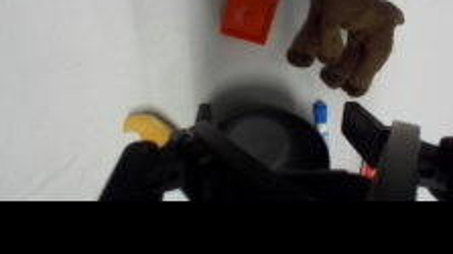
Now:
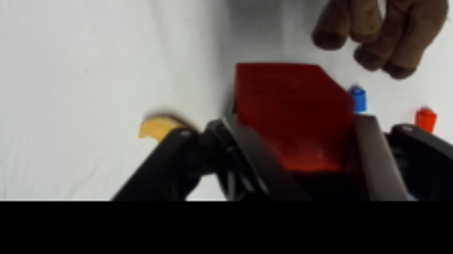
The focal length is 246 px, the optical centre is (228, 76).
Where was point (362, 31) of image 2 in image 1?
[327, 54]
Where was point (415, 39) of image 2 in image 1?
[367, 65]
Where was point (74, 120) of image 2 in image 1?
[58, 111]
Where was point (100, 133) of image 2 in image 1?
[83, 125]
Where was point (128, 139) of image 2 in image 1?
[111, 133]
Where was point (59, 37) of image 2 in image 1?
[56, 31]
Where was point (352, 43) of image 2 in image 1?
[318, 64]
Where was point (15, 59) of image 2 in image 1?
[7, 48]
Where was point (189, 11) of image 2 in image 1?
[183, 21]
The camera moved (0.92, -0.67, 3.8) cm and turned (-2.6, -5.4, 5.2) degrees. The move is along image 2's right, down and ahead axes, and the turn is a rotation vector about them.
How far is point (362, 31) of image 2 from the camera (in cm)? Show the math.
Match in image 1: (327, 54)
Lens distortion: small
With the camera's turn undone = (327, 54) rotated by (2.6, 5.4, -5.2) degrees = (353, 31)
Shift in x = 353 − 362 = -9 px, too small to triangulate
Estimated depth ≈ 26.6 cm
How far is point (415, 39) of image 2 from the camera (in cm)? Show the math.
Match in image 1: (367, 65)
Lens distortion: small
With the camera's turn undone = (367, 65) rotated by (2.6, 5.4, -5.2) degrees = (398, 38)
Shift in x = 398 − 415 = -17 px
Pixels from centre = 398 − 228 = 170 px
Depth = (focal length × move right − pixels from centre × move ahead) ÷ shift = (246 × 0.92 − 170 × 3.8) ÷ (-17) = (226.32 − 646) ÷ (-17) = -419.68 ÷ (-17) = 24.7 cm
